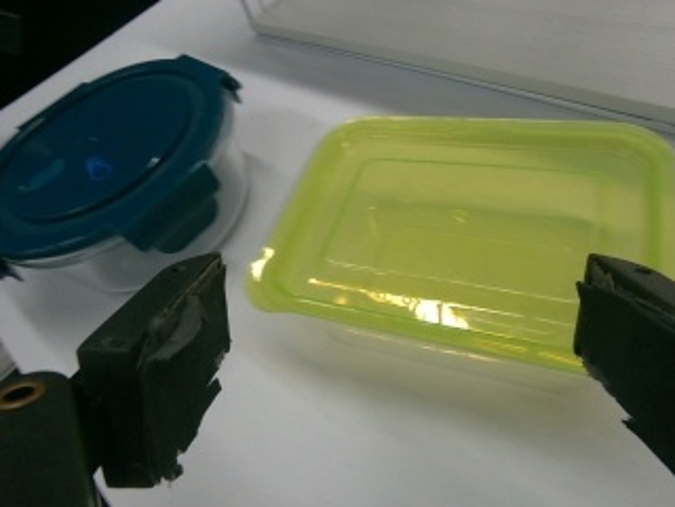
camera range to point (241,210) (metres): 0.288
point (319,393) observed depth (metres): 0.207
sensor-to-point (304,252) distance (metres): 0.197
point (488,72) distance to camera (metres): 0.284
